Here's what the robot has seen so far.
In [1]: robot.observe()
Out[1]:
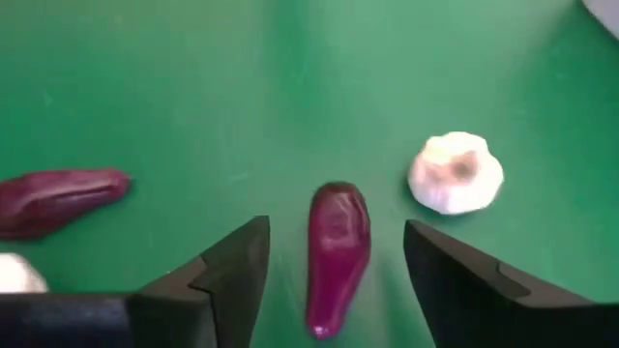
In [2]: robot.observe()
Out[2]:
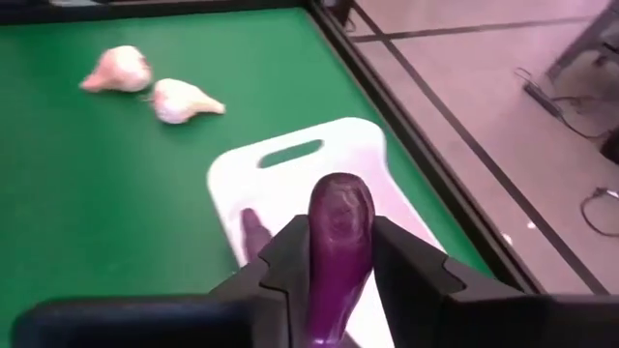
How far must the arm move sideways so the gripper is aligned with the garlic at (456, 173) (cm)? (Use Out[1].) 4.5 to the right
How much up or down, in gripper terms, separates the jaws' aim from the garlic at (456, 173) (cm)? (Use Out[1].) 1.5 up
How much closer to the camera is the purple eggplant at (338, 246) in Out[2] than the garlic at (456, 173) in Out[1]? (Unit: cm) 2.0
